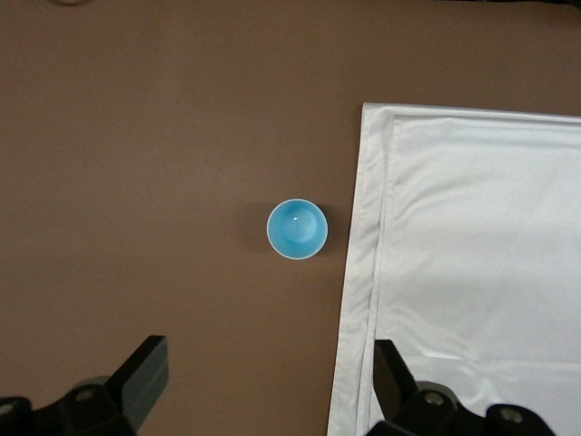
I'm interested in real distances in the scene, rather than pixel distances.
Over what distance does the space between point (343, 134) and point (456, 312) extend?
1.019 feet

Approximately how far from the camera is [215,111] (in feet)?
1.727

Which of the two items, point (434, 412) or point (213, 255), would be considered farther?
point (213, 255)

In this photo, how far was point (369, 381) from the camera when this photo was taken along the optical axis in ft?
1.736

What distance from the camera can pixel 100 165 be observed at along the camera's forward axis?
539mm

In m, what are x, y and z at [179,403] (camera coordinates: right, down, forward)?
(-0.179, 0.285, 0.547)

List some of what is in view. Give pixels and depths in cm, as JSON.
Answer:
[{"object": "blue cup", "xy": [297, 228], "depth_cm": 52.6}]

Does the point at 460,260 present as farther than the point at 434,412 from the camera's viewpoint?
Yes

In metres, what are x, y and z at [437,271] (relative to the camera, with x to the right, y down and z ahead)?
(0.212, 0.073, 0.518)

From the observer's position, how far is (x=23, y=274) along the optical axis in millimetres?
551

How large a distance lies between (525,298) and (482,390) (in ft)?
0.495

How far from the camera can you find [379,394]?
13.9 centimetres

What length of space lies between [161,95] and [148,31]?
9.9cm

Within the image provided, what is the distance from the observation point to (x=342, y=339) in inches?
20.86

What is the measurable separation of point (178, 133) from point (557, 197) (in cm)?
56.6

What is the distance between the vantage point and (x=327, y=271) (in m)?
0.529

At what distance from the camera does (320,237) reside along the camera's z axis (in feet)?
1.578

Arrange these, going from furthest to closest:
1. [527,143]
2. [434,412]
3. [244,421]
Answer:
[244,421] → [527,143] → [434,412]
